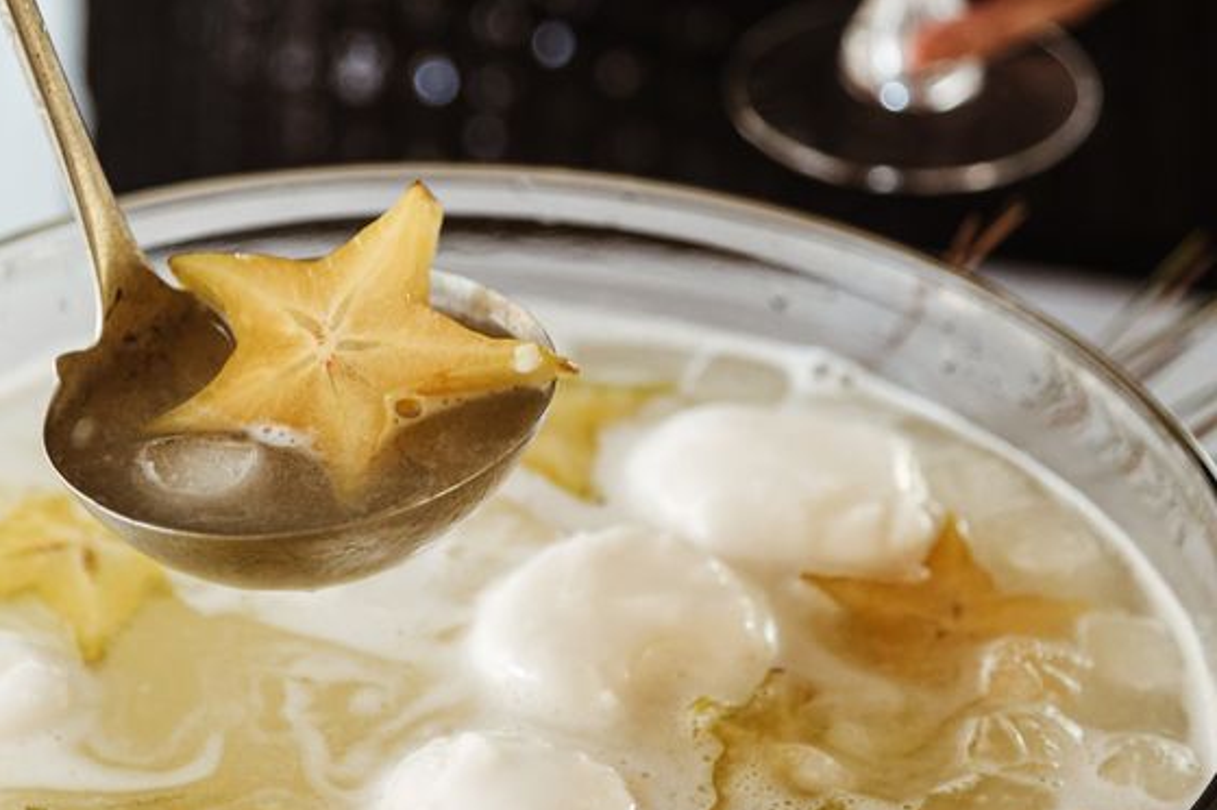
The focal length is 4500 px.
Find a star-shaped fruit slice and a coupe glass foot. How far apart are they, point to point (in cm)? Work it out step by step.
Star-shaped fruit slice: at (342, 345), depth ≈ 63.3 cm
Coupe glass foot: at (906, 140), depth ≈ 92.6 cm
Gap in the image plane ≈ 11.4 cm
Depth gap = 92.6 - 63.3 = 29.3 cm
Total distance = √(gap in the image plane² + depth gap²) = √(11.4² + 29.3²) = 31.4 cm
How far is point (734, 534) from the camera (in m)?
0.654
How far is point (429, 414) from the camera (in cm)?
63.6
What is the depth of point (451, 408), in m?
0.637
